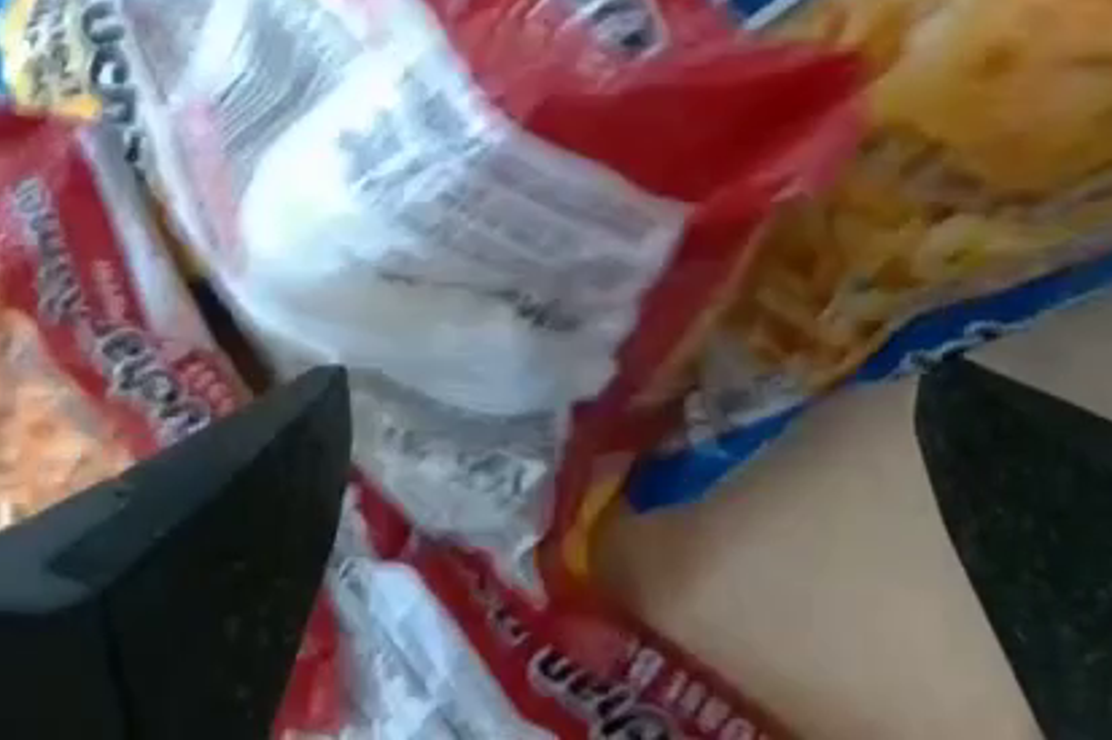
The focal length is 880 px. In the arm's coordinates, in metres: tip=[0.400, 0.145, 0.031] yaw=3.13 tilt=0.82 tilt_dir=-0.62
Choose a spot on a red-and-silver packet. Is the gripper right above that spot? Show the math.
Red-and-silver packet: pixel (421, 176)
Spot straight below the gripper: (651, 401)
Offset right in the image: about -0.004 m
Offset up in the image: about 0.026 m
Image right, in the arm's axes = (cos(yaw), sin(yaw)) = (cos(3.13), sin(3.13)) = (-1.000, 0.012)
Image up, in the arm's axes = (-sin(yaw), cos(yaw)) = (-0.012, -1.000)
Move = offset right * image right + offset up * image up = -0.004 * (-1.000, 0.012) + 0.026 * (-0.012, -1.000) = (0.004, -0.026) m
Goal = tip + move = (0.400, 0.145) + (0.004, -0.026) = (0.404, 0.119) m
Distance to move = sqrt(0.004^2 + (-0.026)^2) = 0.026 m
Lined up (within 0.02 m)? 0.026 >= 0.02, so no
